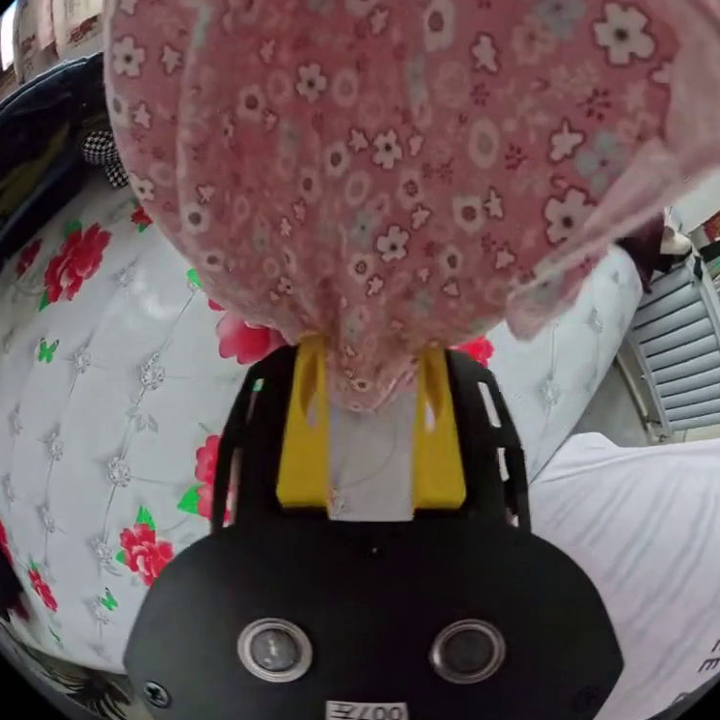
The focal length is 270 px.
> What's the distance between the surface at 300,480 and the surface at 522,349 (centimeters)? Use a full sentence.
The surface at 300,480 and the surface at 522,349 are 28.4 cm apart.
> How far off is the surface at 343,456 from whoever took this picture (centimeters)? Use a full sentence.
Looking through the camera, the surface at 343,456 is about 22.5 cm away.
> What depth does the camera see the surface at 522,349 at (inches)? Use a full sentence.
Along the camera's viewing axis, the surface at 522,349 is 10.6 in out.
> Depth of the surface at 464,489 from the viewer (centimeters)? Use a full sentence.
Along the camera's viewing axis, the surface at 464,489 is 6.4 cm out.
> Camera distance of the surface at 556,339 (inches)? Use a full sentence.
The surface at 556,339 lies at roughly 11.0 in from the camera.
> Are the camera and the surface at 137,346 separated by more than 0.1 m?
Yes.
